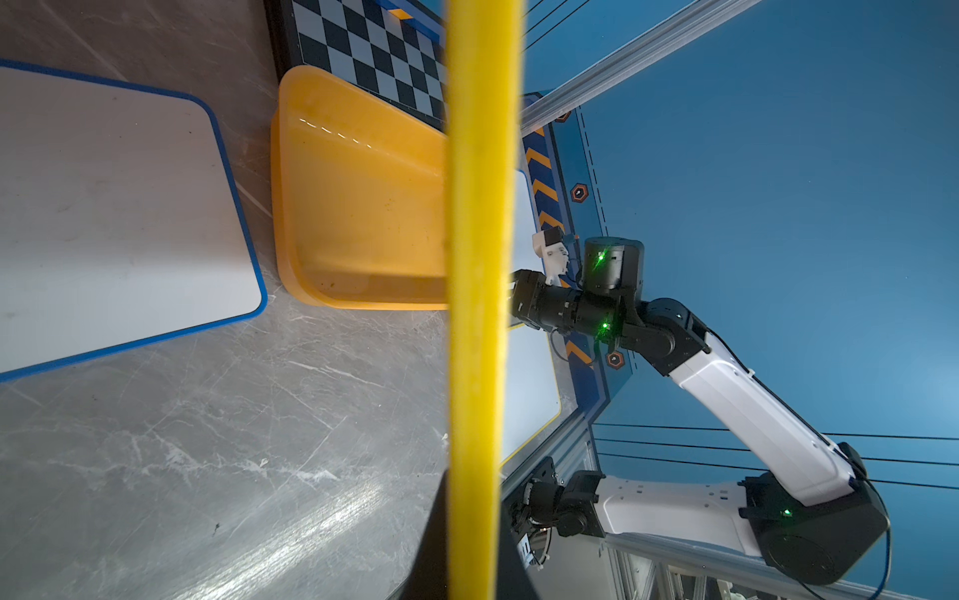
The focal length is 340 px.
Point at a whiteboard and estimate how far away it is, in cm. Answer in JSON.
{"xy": [128, 259], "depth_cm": 27.3}
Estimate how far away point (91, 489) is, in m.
0.239
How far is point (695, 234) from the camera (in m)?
0.688
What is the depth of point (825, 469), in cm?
34.6
